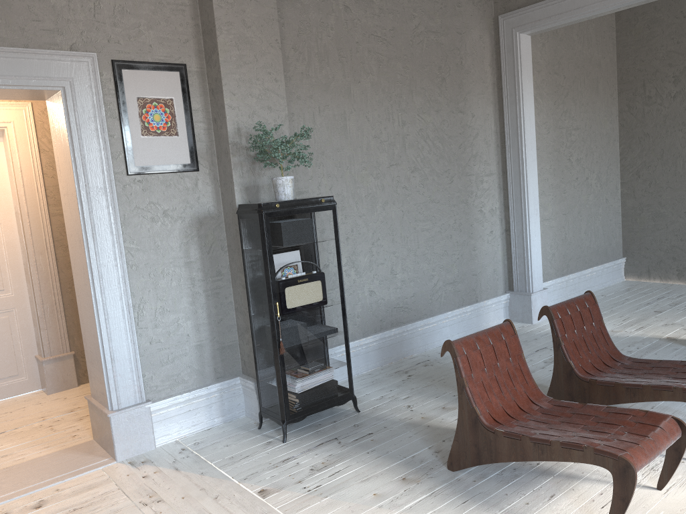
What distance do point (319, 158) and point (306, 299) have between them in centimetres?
127

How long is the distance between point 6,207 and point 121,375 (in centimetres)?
227

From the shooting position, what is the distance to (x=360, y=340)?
15.5 feet

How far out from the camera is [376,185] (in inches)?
190

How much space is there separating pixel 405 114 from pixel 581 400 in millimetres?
2738

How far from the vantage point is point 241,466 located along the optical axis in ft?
11.1

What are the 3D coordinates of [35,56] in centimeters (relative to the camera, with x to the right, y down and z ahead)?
(-180, -109, 321)

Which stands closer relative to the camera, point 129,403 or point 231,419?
point 129,403

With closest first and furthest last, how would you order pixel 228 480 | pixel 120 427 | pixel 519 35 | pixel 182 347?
pixel 228 480 → pixel 120 427 → pixel 182 347 → pixel 519 35

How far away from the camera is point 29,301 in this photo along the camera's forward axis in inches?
197

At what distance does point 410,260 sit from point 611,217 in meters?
3.46

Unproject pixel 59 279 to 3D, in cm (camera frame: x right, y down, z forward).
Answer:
(-260, 19, 500)

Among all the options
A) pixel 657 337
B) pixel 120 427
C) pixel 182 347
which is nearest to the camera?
pixel 120 427

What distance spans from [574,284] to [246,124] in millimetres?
4484

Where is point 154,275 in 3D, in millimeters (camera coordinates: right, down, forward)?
(-1335, 115, 3699)

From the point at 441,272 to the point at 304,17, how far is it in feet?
8.03

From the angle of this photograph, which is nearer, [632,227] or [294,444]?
[294,444]

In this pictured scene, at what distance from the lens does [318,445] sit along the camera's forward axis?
3.55 m

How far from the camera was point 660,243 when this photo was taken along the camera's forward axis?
7143 mm

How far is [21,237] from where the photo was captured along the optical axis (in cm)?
487

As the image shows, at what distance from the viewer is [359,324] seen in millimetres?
4785

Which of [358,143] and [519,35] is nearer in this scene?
[358,143]

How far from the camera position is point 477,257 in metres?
5.70
